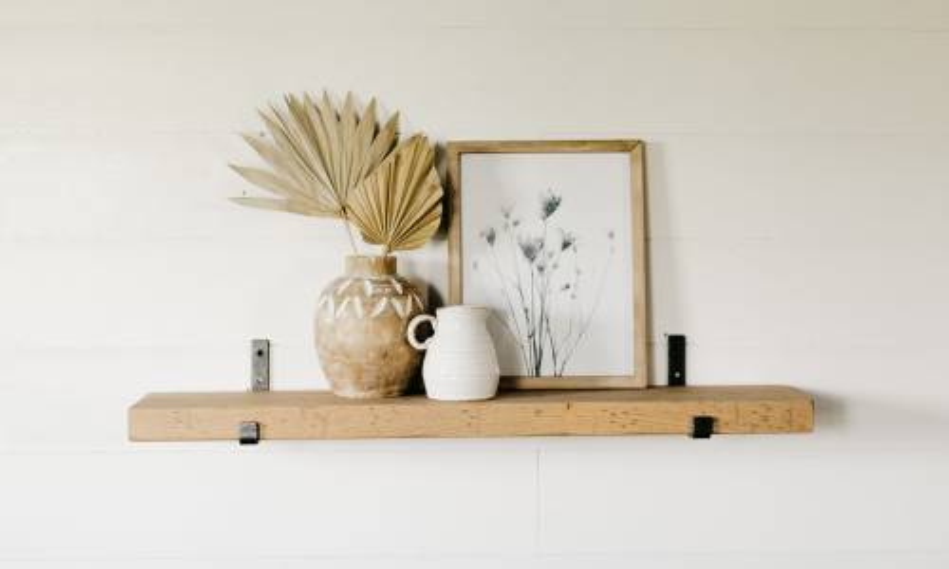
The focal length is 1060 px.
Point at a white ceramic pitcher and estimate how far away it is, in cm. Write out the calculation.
Pixel: (458, 353)
Endpoints: (445, 308), (469, 399)
Apparent size = √((469 - 445)² + (399 - 308)²) = 94 px
Actual size ≈ 16.2 cm
Distance from the camera = focal length × actual size / apparent size = 1060 × 16.2 / 94 = 182.7 cm
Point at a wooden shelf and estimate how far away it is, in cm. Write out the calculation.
Pixel: (471, 414)
Endpoints: (130, 420), (813, 408)
Apparent size = √((813 - 130)² + (420 - 408)²) = 683 px
Actual size ≈ 115.6 cm
Distance from the camera = focal length × actual size / apparent size = 1060 × 115.6 / 683 = 179.4 cm
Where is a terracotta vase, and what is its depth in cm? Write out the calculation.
Pixel: (367, 329)
Endpoints: (365, 397), (371, 256)
Apparent size = √((371 - 365)² + (397 - 256)²) = 141 px
Actual size ≈ 24.3 cm
Distance from the camera = focal length × actual size / apparent size = 1060 × 24.3 / 141 = 182.7 cm
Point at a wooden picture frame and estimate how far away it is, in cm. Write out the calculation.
Pixel: (632, 253)
Endpoints: (505, 141), (638, 387)
Apparent size = √((638 - 505)² + (387 - 141)²) = 280 px
Actual size ≈ 51.4 cm
Distance from the camera = focal length × actual size / apparent size = 1060 × 51.4 / 280 = 194.6 cm
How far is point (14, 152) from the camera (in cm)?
194.6
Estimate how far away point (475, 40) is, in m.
1.974
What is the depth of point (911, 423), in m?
1.994
